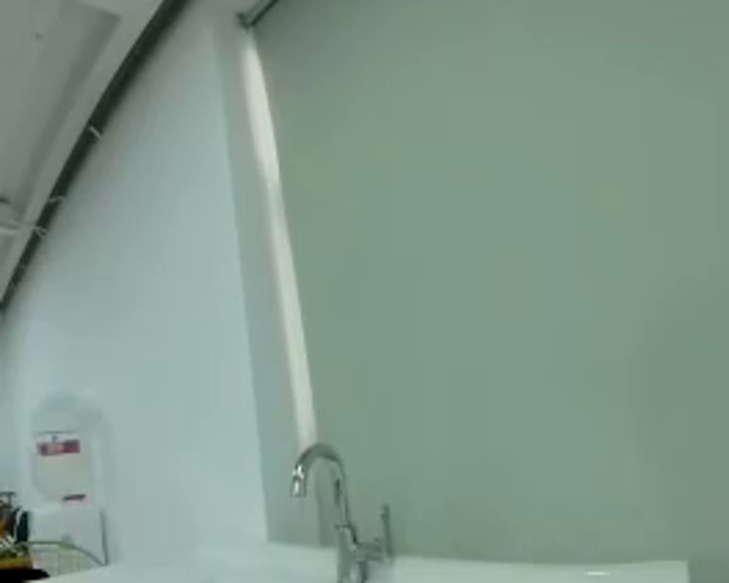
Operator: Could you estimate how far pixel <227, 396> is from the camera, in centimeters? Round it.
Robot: Pixel <227, 396> sits about 97 centimeters away.
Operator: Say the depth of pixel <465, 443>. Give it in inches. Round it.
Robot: Close to 32 inches.
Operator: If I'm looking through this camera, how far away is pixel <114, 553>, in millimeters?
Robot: Its depth is about 1212 millimeters.
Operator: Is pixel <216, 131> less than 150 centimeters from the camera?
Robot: yes
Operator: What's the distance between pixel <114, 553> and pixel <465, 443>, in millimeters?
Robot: Around 1426 millimeters, point to point.
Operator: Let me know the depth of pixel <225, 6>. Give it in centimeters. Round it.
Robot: 139 centimeters.
